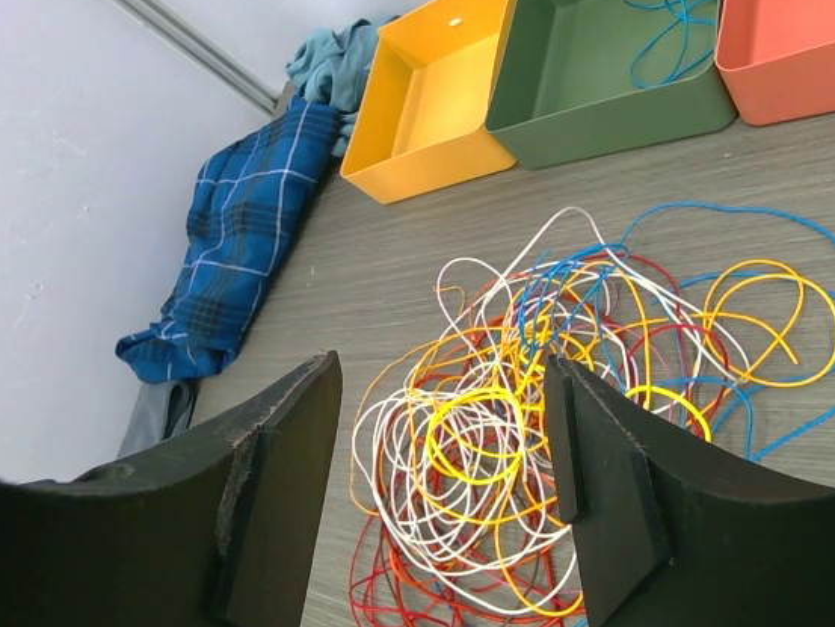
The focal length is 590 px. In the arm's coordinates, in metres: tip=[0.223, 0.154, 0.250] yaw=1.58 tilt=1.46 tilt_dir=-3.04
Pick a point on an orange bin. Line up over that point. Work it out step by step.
Orange bin: pixel (829, 20)
Going straight down, the gripper lands at: (729, 525)
Offset right in the picture: about 0.137 m
Offset up in the picture: about 0.303 m
Picture right, in the arm's axes = (cos(yaw), sin(yaw)) = (cos(1.58), sin(1.58)) = (-0.009, 1.000)
Picture up, in the arm's axes = (-sin(yaw), cos(yaw)) = (-1.000, -0.009)
Move = offset right * picture right + offset up * picture up = 0.137 * (-0.009, 1.000) + 0.303 * (-1.000, -0.009) = (-0.304, 0.134) m
Target = tip + move = (0.223, 0.154) + (-0.304, 0.134) = (-0.081, 0.288) m
Length of the move = sqrt((-0.304)^2 + 0.134^2) = 0.332 m
Already lined up (within 0.02 m)? 0.332 >= 0.02, so no
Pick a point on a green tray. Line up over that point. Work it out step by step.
Green tray: pixel (553, 123)
Going straight down, the gripper lands at: (729, 525)
Offset right in the picture: about -0.044 m
Offset up in the picture: about 0.280 m
Picture right, in the arm's axes = (cos(yaw), sin(yaw)) = (cos(1.58), sin(1.58)) = (-0.009, 1.000)
Picture up, in the arm's axes = (-sin(yaw), cos(yaw)) = (-1.000, -0.009)
Move = offset right * picture right + offset up * picture up = -0.044 * (-0.009, 1.000) + 0.280 * (-1.000, -0.009) = (-0.280, -0.047) m
Target = tip + move = (0.223, 0.154) + (-0.280, -0.047) = (-0.057, 0.107) m
Length of the move = sqrt((-0.280)^2 + (-0.047)^2) = 0.284 m
Already lined up (within 0.02 m)? 0.284 >= 0.02, so no
